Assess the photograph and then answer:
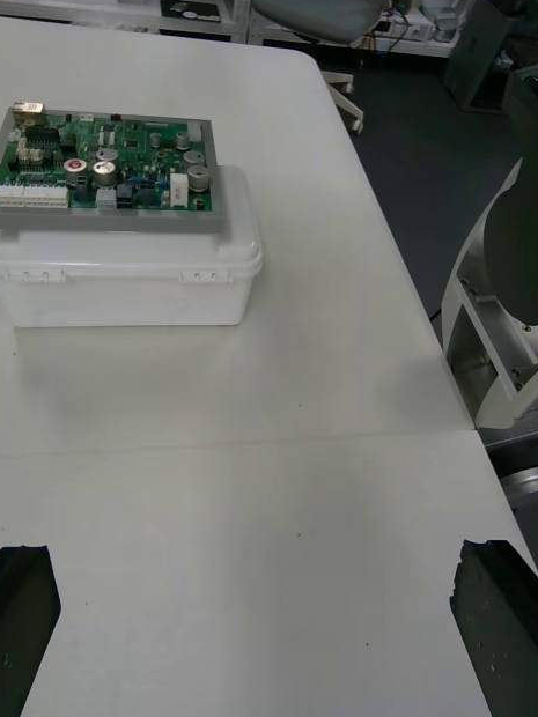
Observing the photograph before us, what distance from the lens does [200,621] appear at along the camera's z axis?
0.334 metres

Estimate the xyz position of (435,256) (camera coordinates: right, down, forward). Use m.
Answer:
(0.659, -0.406, 1.790)

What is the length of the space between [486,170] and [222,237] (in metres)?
2.337

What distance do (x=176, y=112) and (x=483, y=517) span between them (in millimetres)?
739

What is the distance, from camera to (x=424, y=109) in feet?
8.434

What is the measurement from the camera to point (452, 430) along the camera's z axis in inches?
18.41

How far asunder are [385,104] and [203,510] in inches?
107.85

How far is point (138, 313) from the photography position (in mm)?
452

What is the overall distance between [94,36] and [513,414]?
3.259 feet

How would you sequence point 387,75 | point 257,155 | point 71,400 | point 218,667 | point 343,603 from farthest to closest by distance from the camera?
point 387,75
point 257,155
point 71,400
point 343,603
point 218,667

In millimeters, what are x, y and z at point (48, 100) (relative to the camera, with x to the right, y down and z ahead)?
(-350, -411, 705)

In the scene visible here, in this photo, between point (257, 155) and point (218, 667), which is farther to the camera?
point (257, 155)

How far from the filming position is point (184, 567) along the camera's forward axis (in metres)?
0.354

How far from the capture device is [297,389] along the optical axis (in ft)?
1.532

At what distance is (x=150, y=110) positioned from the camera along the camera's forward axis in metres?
0.739

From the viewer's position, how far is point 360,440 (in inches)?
17.49

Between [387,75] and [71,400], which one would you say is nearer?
[71,400]

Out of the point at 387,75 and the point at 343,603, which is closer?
the point at 343,603

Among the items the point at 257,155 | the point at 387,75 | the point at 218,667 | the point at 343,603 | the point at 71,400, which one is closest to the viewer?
the point at 218,667

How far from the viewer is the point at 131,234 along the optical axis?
37.6cm

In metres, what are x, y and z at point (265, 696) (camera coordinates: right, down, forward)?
(-0.002, 0.235, 0.314)

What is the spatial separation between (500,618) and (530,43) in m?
3.161

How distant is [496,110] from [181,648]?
10.653 feet
